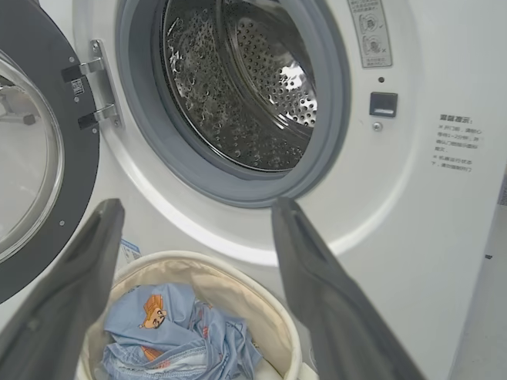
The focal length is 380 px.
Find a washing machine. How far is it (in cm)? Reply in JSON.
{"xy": [267, 49], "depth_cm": 78.0}
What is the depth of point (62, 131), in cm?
52.7
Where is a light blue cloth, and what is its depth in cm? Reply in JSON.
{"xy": [182, 358], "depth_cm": 45.9}
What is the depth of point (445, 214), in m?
0.33
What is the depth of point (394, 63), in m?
0.32
